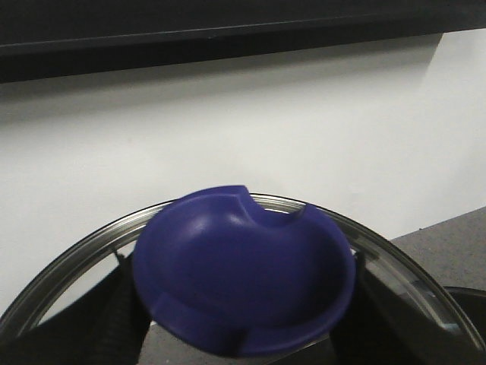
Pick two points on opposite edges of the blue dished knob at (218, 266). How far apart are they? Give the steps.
Actual size ≈ 5.9 cm
Edges: (136, 244), (348, 302)
Apparent size = √((348 - 136)² + (302 - 244)²) = 220 px
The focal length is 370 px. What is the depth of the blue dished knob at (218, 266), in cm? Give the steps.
Distance = focal length × actual size / apparent size = 370 × 5.9 / 220 = 9.9 cm
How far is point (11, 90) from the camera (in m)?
0.284
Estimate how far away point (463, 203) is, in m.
0.595
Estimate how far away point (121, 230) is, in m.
0.173
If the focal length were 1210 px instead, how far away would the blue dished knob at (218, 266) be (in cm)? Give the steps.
Distance = focal length × actual size / apparent size = 1210 × 5.9 / 220 = 32.5 cm
